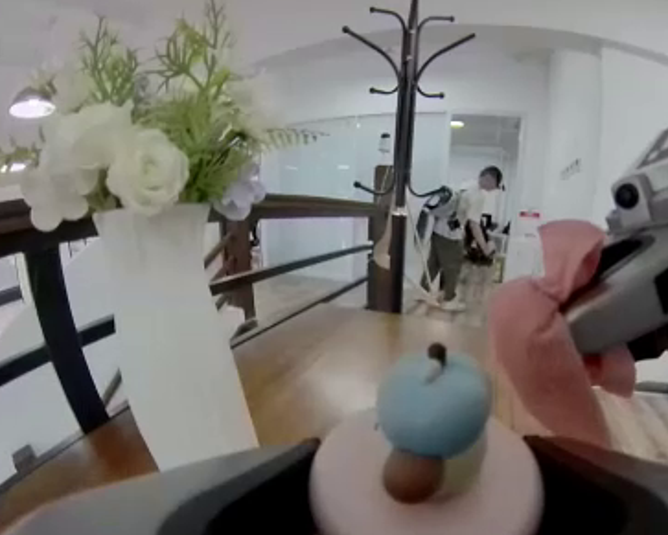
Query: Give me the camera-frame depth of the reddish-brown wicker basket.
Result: Not visible.
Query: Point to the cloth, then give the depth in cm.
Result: (x=547, y=355), 8.2 centimeters
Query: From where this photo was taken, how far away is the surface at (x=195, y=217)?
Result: Approximately 17.9 centimeters.
